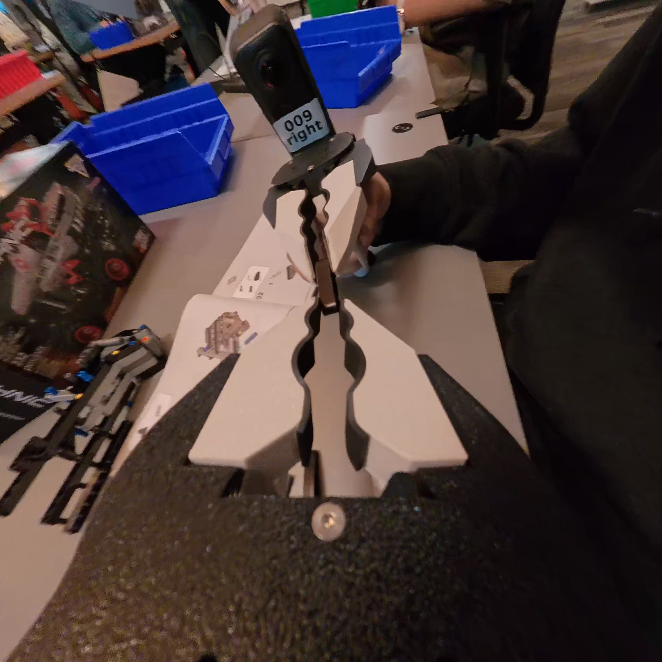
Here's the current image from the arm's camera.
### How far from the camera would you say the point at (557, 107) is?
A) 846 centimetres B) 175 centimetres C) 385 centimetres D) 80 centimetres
B

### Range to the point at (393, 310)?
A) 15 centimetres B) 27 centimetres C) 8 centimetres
B

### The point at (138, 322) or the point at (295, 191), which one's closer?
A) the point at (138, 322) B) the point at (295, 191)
B

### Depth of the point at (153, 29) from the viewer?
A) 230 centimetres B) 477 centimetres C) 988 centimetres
A

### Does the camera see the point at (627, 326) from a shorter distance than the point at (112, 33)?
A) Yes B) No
A

